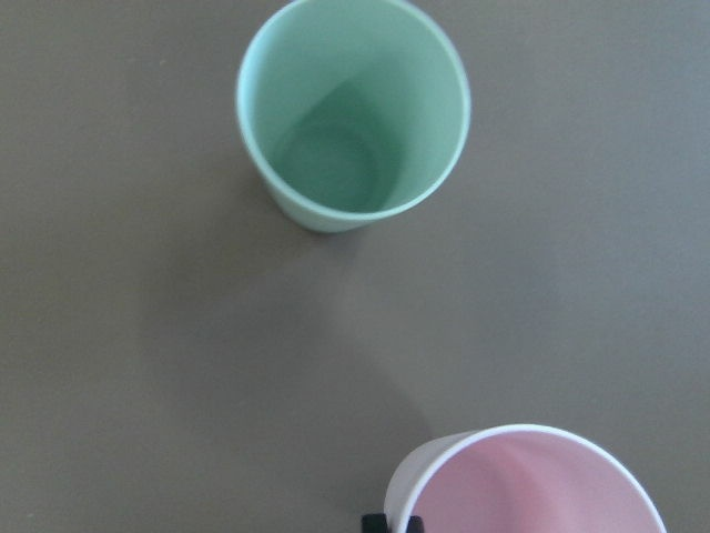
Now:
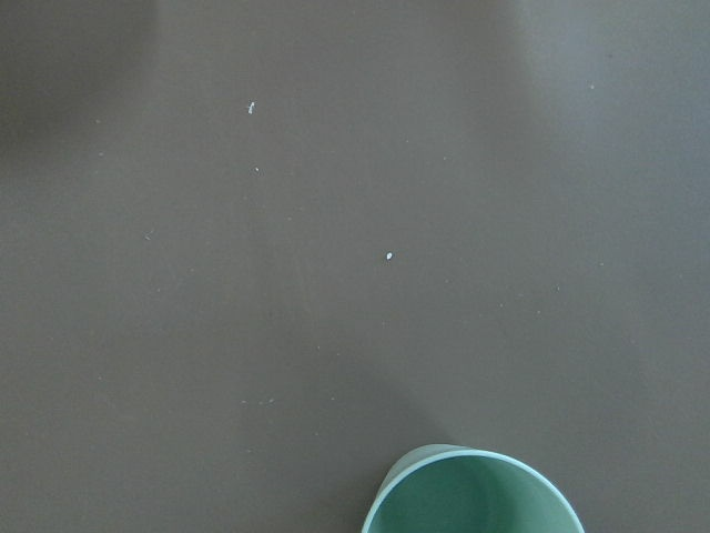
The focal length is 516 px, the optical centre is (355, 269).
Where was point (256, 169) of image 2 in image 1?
out of view
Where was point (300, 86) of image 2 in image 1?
out of view
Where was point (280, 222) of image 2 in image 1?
out of view
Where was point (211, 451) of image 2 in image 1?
[82, 115]
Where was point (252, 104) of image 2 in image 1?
out of view
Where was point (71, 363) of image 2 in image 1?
out of view
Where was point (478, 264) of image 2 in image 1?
out of view
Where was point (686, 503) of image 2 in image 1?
[548, 196]
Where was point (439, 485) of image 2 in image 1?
[321, 162]
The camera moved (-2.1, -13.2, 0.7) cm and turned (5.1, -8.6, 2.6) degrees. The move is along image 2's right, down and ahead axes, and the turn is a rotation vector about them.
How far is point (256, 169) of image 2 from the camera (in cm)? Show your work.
Same point in image 1: out of view, so can't triangulate
Depth by eye ~ 28.0 cm
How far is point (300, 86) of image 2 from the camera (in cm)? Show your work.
Same point in image 1: out of view, so can't triangulate
Depth by eye ~ 28.9 cm
